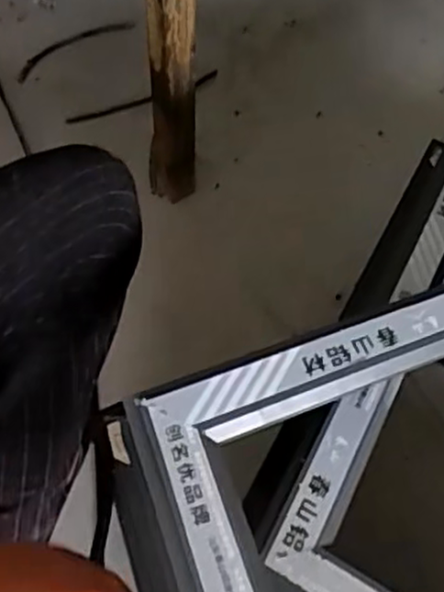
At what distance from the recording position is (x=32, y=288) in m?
0.525

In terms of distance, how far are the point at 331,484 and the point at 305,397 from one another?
8.9 cm

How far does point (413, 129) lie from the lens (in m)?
1.210

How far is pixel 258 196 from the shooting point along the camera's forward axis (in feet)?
3.613

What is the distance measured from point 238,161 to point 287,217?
182mm

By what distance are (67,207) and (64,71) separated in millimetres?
766

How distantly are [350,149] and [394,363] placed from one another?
805 millimetres

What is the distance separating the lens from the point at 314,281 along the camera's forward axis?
1047mm

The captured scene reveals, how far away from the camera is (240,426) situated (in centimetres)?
45.6

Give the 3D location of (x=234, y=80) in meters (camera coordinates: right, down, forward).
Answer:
(0.024, -0.412, 1.233)

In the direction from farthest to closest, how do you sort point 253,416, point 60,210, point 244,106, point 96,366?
1. point 244,106
2. point 96,366
3. point 60,210
4. point 253,416

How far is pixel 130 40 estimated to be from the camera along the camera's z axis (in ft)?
4.219

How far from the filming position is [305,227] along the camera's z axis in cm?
106.1

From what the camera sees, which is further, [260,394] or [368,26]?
[368,26]

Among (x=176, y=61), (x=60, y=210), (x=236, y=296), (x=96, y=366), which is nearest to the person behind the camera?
(x=60, y=210)

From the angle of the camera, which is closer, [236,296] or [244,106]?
[236,296]

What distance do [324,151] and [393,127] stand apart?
0.143 meters

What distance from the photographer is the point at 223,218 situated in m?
1.102

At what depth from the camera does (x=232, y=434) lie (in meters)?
0.457

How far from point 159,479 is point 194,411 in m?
0.044

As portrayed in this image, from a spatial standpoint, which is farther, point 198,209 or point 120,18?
point 120,18

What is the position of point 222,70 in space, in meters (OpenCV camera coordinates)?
(0.001, -0.437, 1.247)

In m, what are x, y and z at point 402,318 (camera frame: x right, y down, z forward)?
(0.130, 0.013, 0.492)
